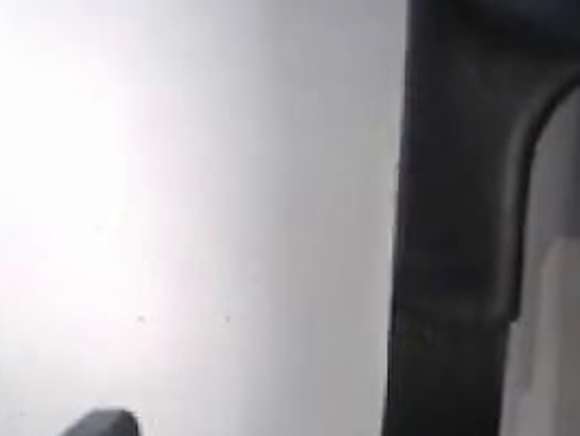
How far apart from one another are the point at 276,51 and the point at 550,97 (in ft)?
0.178

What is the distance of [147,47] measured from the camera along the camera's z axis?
0.157 m

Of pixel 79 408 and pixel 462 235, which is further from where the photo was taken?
pixel 79 408

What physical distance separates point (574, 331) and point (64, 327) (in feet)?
0.256

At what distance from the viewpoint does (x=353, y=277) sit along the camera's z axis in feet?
0.526

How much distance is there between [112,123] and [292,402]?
0.050 meters

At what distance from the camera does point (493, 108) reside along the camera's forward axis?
0.110 meters

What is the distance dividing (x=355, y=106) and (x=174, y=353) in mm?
48

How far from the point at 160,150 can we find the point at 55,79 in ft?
0.059

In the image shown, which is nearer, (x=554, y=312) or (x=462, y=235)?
(x=462, y=235)

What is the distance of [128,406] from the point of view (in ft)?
0.562

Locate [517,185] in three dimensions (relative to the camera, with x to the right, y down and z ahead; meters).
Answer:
(0.024, -0.003, 0.113)

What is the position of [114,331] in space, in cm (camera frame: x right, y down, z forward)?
(-2.7, 1.8, 16.9)

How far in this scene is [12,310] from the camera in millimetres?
170

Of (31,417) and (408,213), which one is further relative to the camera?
(31,417)

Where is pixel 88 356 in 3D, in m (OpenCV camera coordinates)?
(-0.031, 0.022, 0.170)

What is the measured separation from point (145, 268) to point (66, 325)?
0.053 feet

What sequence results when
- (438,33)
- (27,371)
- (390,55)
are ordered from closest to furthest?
(438,33) → (390,55) → (27,371)

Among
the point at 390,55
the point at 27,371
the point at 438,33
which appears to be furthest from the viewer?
the point at 27,371

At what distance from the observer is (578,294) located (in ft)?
0.508

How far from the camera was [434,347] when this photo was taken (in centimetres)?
12.0

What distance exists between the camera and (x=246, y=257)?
0.533 feet

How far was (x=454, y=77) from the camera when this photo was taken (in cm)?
11.1
